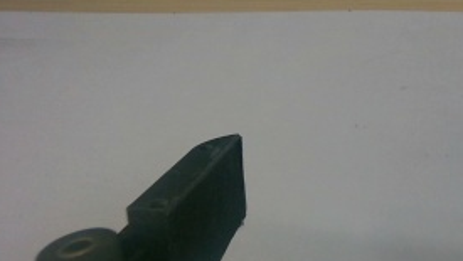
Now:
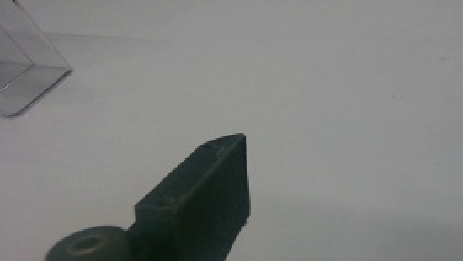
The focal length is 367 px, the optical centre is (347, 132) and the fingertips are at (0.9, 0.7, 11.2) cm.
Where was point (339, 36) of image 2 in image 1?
[306, 66]
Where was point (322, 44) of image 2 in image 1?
[290, 74]
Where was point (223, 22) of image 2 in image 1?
[195, 54]
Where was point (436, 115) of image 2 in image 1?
[397, 141]
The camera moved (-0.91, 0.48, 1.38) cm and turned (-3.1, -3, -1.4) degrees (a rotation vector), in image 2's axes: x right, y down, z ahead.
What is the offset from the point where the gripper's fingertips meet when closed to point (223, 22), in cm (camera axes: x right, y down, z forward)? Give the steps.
Match in image 1: (195, 54)
Lens distortion: small
Corrected for the turn = (195, 54) rotated by (3.1, 3, 1.4) degrees = (217, 31)
Disparity in y = 31 − 22 = 9 px, too small to triangulate
Depth by eye ≈ 32.9 cm
Right of the camera = (x − centre x) × depth / focal length = (223 − 347) × 32.9 / 367 = -11.1 cm
Down from the camera = (y − centre y) × depth / focal length = (22 − 132) × 32.9 / 367 = -9.9 cm
Offset = (right, down, depth) − fingertips = (-11.1, -9.9, 32.9) − (0.9, 0.7, 11.2) = (-12.0, -10.6, 21.7) cm
Between the fingers? no
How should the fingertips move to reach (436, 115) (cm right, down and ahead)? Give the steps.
Match in image 1: (397, 141)
Lens distortion: small
Corrected for the turn = (397, 141) rotated by (3.1, 3, 1.4) degrees = (417, 123)
Disparity in x = 417 − 436 = -19 px
Pixels from centre = 417 − 347 = 70 px
Depth = (focal length × move right − pixels from centre × move ahead) / disparity = (367 × (-0.91) − 70 × 1.38) / (-19) = (-333.97 − 96.6) / (-19) = -430.57 / (-19) = 22.7 cm
Right of the camera = (x − centre x) × depth / focal length = (436 − 347) × 22.7 / 367 = 5.5 cm
Down from the camera = (y − centre y) × depth / focal length = (115 − 132) × 22.7 / 367 = -1.1 cm
Offset = (right, down, depth) − fingertips = (5.5, -1.1, 22.7) − (0.9, 0.7, 11.2) = (4.6, -1.8, 11.5) cm
Between the fingers? no
